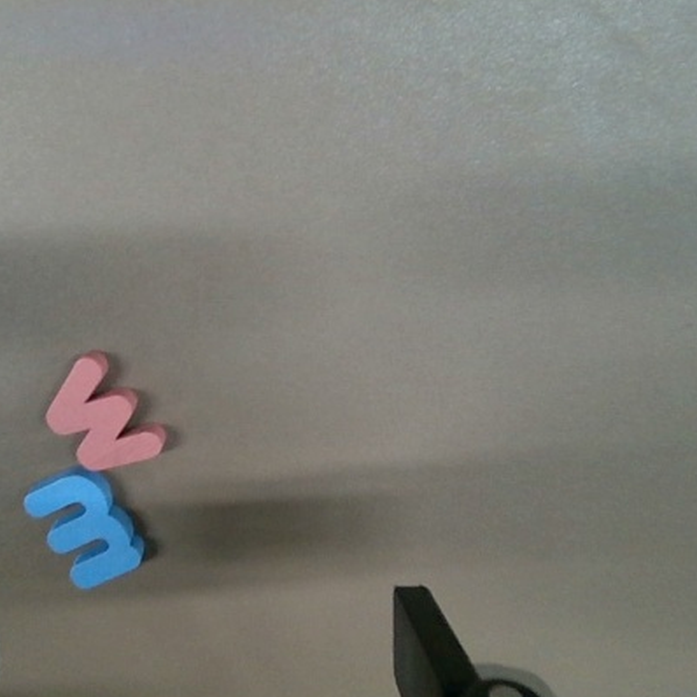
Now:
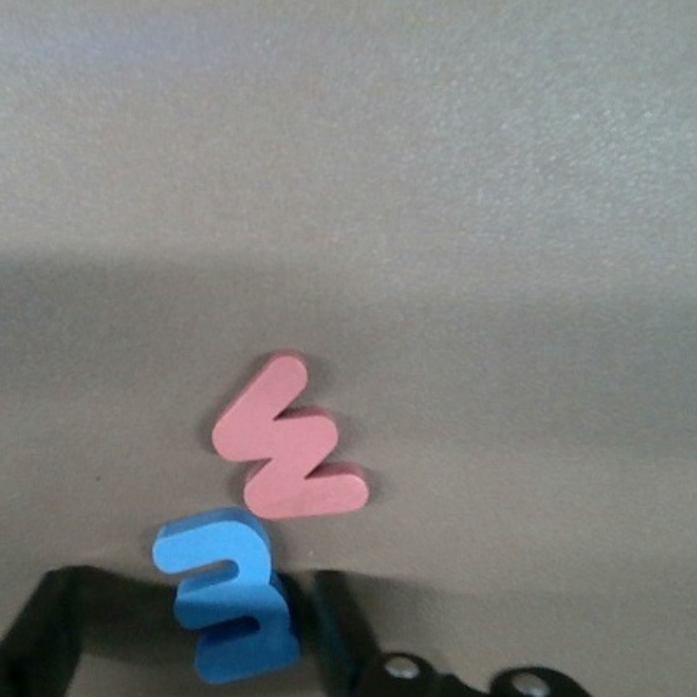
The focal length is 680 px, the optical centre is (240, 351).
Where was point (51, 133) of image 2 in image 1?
out of view
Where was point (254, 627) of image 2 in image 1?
[105, 546]
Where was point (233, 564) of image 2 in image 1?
[81, 505]
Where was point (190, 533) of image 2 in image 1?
[46, 488]
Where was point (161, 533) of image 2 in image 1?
[30, 490]
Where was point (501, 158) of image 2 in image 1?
[213, 194]
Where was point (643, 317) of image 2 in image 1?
[337, 292]
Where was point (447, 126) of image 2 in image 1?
[170, 178]
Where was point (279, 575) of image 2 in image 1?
[122, 508]
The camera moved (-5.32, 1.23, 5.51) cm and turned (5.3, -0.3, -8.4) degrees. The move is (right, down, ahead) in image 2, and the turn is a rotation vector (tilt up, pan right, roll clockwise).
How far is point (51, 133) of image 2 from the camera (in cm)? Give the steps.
Same point in image 1: out of view, so can't triangulate
Estimated depth ≈ 13.8 cm
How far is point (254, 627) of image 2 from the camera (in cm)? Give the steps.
Same point in image 1: (105, 546)
Lens distortion: small
Without the rotation = (105, 546) rotated by (-5.3, 0.3, 8.4) degrees = (72, 593)
Parallax in x = 72 − 254 = -182 px
Pixels from centre = 72 − 240 = -168 px
Depth = (focal length × move right − pixels from centre × move ahead) / parallax = (680 × (-5.32) − (-168) × 5.51) / (-182) = (-3617.6 − (-925.68)) / (-182) = -2691.92 / (-182) = 14.8 cm
